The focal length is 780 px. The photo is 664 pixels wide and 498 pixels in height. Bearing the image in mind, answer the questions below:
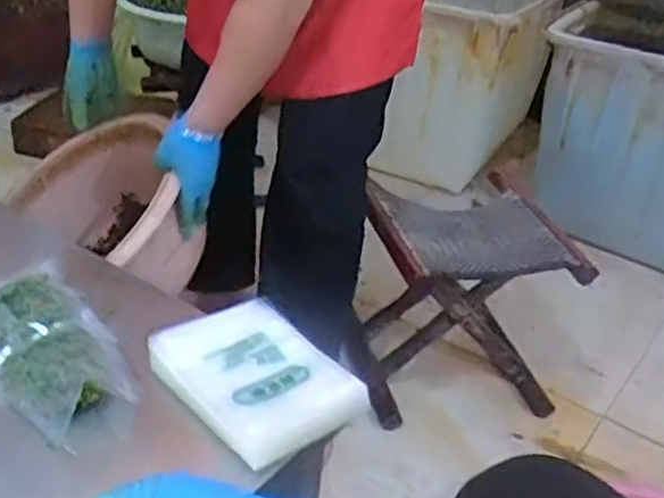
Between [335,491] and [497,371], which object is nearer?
[335,491]

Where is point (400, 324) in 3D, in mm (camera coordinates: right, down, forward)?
(123, 136, 1403)

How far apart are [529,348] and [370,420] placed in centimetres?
47.7

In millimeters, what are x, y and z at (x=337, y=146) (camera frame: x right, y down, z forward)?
(7, -140, 1055)

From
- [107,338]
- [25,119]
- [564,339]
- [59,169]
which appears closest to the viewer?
[107,338]

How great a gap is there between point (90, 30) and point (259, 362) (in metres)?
0.717

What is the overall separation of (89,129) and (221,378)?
0.684 meters

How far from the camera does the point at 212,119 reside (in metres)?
1.071

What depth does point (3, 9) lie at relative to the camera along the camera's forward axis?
2.002 meters

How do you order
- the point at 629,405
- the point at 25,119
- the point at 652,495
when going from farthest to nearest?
the point at 25,119 → the point at 629,405 → the point at 652,495

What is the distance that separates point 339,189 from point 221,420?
61.8cm

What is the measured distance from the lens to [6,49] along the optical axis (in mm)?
2052

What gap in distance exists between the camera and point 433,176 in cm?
244.1

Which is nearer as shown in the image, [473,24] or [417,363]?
[417,363]

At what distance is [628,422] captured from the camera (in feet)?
4.160

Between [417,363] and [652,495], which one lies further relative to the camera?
[417,363]

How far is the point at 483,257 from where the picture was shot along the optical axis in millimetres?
1172

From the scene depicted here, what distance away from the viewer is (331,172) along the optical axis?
1.093 metres

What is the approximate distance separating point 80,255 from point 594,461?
86.6 cm

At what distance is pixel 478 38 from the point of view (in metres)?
1.690

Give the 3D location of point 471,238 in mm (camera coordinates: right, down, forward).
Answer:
(213, -17, 1202)

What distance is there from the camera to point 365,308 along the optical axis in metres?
1.435

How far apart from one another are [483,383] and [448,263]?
278 millimetres
